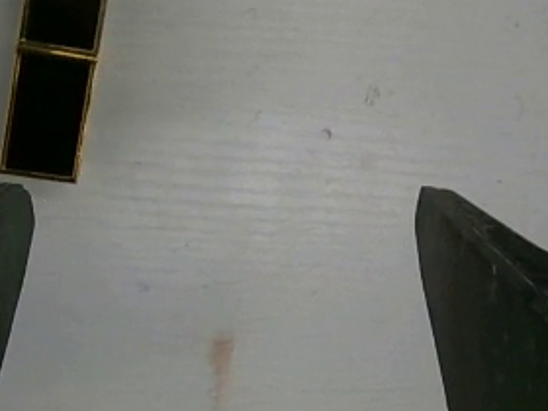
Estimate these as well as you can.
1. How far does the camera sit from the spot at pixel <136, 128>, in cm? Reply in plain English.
I'd say 24.2 cm.
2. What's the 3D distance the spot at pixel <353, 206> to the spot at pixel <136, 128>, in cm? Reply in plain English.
approx 8.0 cm
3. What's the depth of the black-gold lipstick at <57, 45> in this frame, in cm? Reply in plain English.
20.7 cm or so.
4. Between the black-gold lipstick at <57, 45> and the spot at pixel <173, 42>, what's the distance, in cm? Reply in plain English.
It's about 4.1 cm.
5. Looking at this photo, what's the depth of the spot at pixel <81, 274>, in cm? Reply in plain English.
I'd say 25.3 cm.
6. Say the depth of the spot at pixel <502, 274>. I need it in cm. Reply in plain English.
Its depth is about 10.2 cm.
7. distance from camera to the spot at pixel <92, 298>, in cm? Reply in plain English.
Roughly 25.7 cm from the viewpoint.
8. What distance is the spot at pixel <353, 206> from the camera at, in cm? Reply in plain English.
About 26.9 cm.
